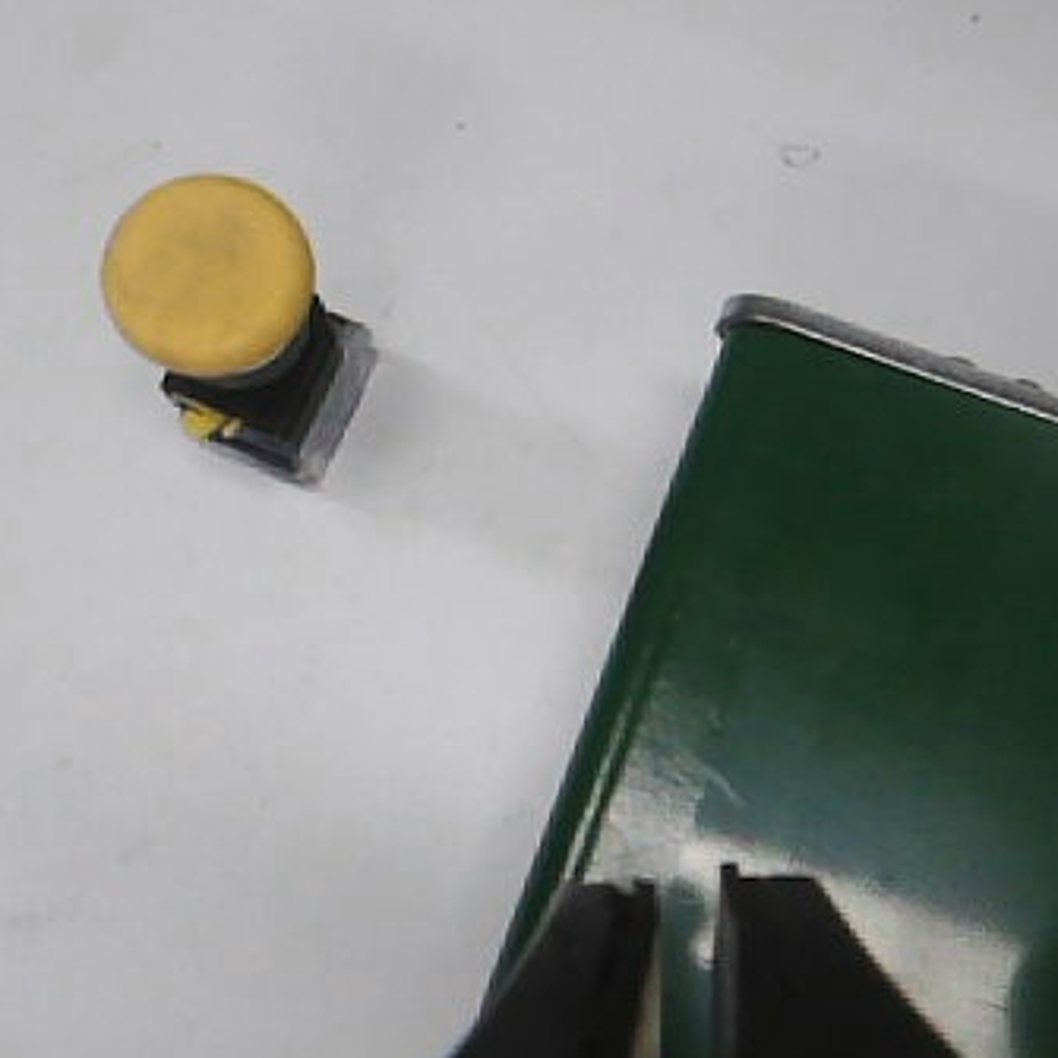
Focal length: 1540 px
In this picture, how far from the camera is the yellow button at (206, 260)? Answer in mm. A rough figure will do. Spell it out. Two hundred eighty-five millimetres
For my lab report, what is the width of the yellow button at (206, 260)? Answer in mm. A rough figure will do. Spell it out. Thirty-eight millimetres
